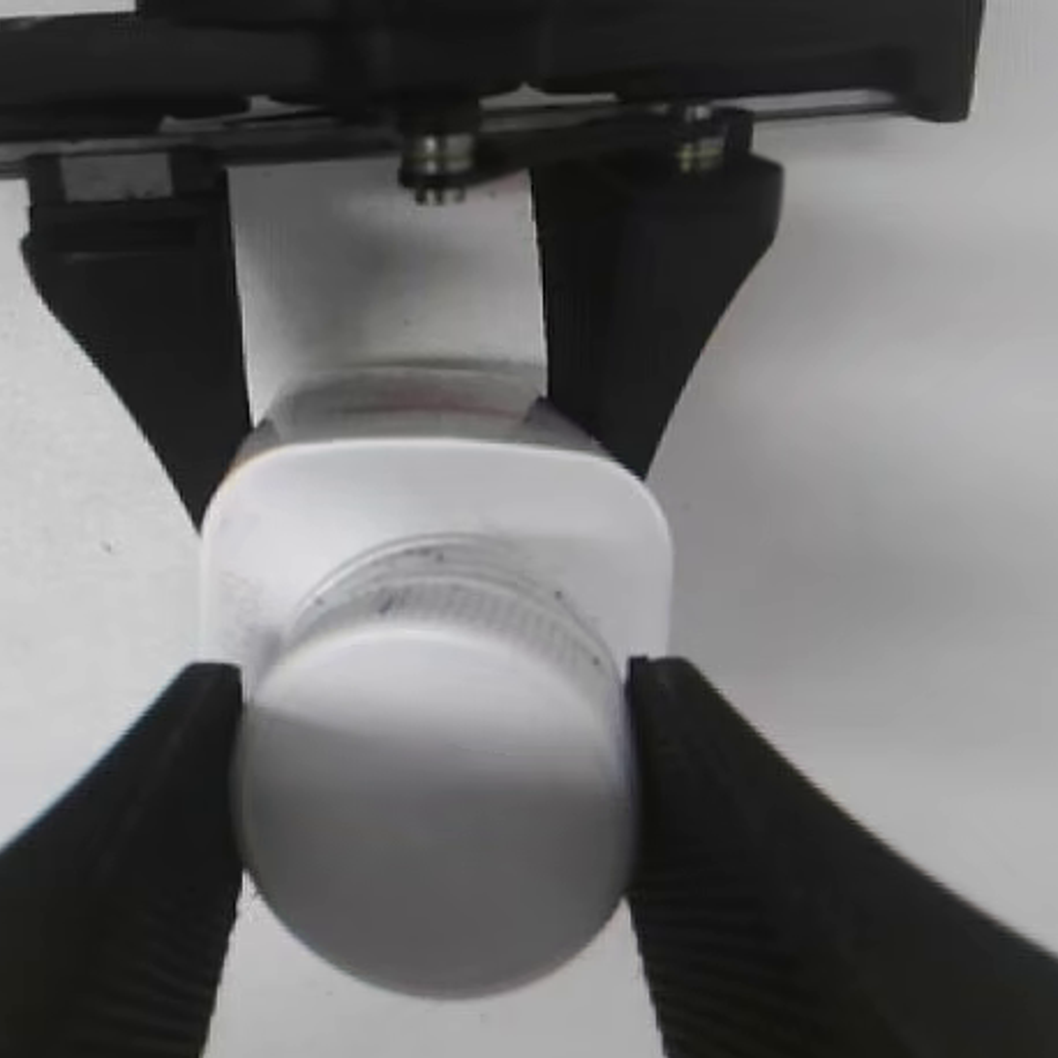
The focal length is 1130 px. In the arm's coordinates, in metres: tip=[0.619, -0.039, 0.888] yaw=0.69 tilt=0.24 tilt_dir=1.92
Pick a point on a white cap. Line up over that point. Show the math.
White cap: at (433, 821)
Where the gripper would land: (438, 749)
Gap right in the image ~ -0.003 m
Gap up in the image ~ 0.005 m (as if seen from straight overhead; perspective puts the point's pixel below the landing spot)
Image right, in the arm's axes = (cos(yaw), sin(yaw)) = (cos(0.69), sin(0.69)) = (0.771, 0.637)
Image up, in the arm's axes = (-sin(yaw), cos(yaw)) = (-0.637, 0.771)
Move = gap right * image right + gap up * image up = -0.003 * (0.771, 0.637) + 0.005 * (-0.637, 0.771) = (-0.005, 0.002) m
Target = tip + move = (0.619, -0.039) + (-0.005, 0.002) = (0.614, -0.037) m
Length of the move = sqrt((-0.005)**2 + 0.002**2) = 0.005 m
Already lined up (within 0.02 m)? 0.005 < 0.02, so yes
